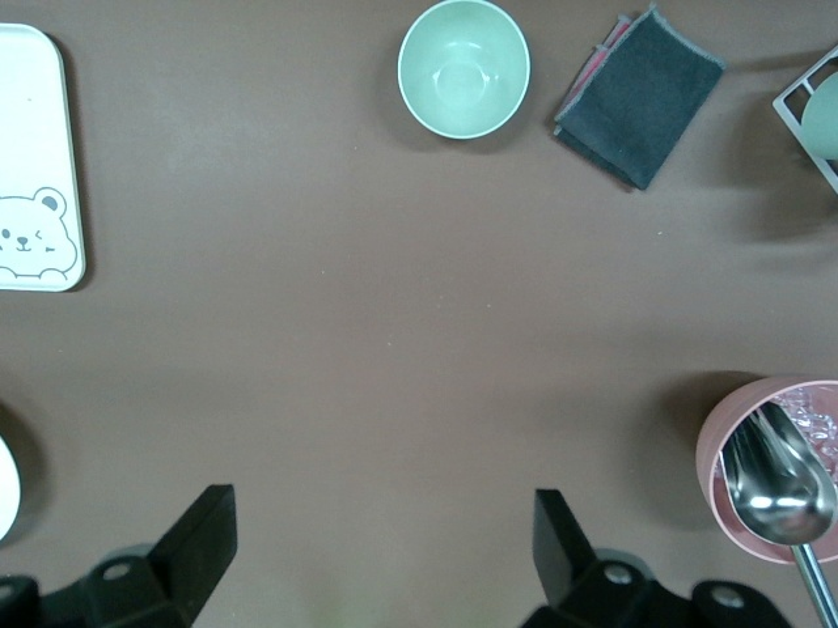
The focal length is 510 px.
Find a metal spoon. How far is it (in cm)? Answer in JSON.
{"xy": [783, 496], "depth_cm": 51.3}
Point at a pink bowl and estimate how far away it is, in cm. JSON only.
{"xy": [731, 411], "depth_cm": 49.9}
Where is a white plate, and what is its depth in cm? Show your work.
Position in the image: (42, 249)
Edge pixels: (42, 33), (42, 289)
Size in the image = 289 - 33 = 256 px
Physical size ≈ 26.2 cm
Distance from the camera = focal length × physical size / size in the image = 510 × 26.2 / 256 = 52.2 cm
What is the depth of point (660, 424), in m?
0.57
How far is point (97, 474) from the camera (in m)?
0.60
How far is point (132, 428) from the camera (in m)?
0.59
